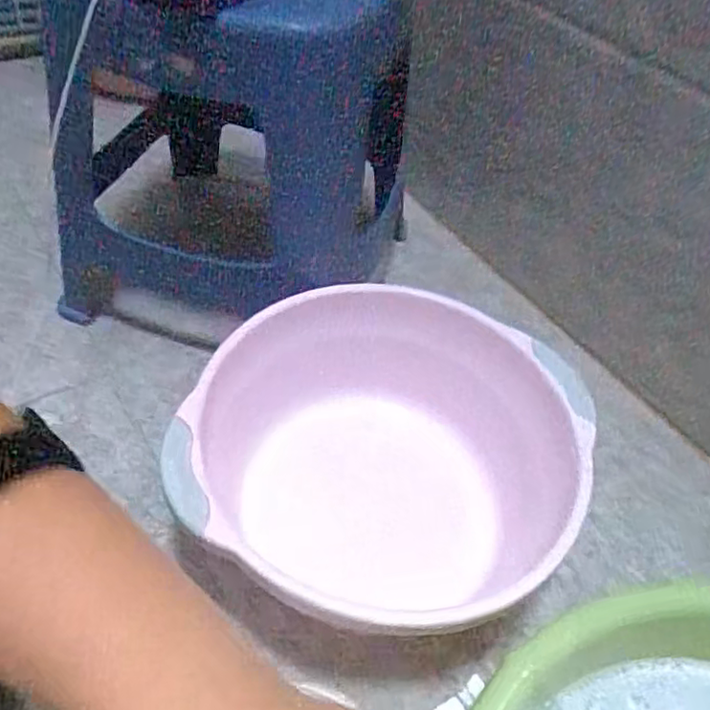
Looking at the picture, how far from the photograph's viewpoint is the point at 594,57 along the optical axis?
1.703 ft

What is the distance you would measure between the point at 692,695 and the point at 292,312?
0.380 metres

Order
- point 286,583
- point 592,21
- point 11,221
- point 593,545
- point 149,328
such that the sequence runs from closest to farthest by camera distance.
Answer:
point 286,583, point 592,21, point 593,545, point 149,328, point 11,221

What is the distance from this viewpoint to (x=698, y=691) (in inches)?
15.50

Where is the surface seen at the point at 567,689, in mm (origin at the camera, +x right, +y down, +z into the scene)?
(128, 200, 387)

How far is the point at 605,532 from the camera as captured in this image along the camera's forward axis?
54.3cm

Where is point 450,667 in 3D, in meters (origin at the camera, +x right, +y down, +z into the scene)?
(0.069, 0.225, 0.466)

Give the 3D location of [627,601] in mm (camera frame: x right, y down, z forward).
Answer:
(158, 143, 375)

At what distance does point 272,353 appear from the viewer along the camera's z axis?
55.1cm

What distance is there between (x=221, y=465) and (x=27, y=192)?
1.446 ft

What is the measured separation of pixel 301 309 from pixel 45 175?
1.311 feet

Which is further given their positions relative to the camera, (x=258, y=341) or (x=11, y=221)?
(x=11, y=221)

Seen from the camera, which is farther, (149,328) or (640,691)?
(149,328)

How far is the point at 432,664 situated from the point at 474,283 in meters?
0.435

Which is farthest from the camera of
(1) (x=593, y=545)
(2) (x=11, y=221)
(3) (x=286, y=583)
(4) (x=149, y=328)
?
(2) (x=11, y=221)

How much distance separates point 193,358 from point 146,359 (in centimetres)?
5.1

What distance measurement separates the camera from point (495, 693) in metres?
0.347

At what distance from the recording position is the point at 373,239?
0.812 m

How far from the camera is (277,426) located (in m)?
0.578

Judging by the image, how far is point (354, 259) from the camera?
0.846m

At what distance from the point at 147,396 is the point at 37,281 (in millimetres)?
270

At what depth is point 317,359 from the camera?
564mm
